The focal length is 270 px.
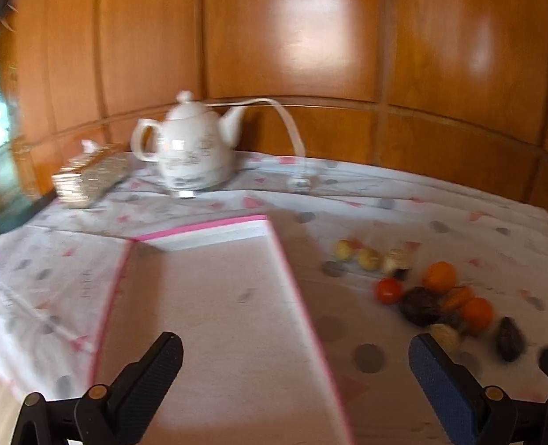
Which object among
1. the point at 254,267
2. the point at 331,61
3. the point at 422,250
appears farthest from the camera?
the point at 331,61

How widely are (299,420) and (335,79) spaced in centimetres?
53.0

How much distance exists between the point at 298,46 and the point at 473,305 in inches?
20.23

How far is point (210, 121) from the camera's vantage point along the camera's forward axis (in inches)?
18.14

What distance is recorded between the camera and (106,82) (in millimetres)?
598

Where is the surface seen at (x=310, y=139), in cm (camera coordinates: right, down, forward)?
(7.3, -17.3, 54.1)

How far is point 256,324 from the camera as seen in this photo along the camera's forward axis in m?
0.23

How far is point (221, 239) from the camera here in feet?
1.14

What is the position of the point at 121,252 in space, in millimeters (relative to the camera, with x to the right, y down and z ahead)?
(-223, 37, 349)

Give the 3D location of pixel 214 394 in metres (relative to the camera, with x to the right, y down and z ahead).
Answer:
(-0.048, 0.130, 0.174)

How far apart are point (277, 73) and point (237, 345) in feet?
1.61

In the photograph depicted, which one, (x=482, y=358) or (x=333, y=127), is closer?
(x=482, y=358)

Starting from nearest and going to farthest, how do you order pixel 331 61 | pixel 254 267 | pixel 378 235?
pixel 254 267 < pixel 378 235 < pixel 331 61

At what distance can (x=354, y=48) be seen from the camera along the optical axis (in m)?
0.42

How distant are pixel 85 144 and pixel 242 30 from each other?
0.44 meters

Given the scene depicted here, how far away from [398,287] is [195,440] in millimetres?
230

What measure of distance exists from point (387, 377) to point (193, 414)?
0.16 m

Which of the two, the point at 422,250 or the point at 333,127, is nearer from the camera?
the point at 422,250

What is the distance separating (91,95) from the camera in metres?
0.63

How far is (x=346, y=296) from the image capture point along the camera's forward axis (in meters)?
0.26

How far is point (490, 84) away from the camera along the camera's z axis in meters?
0.35

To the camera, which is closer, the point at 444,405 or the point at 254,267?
the point at 444,405

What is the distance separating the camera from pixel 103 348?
186mm
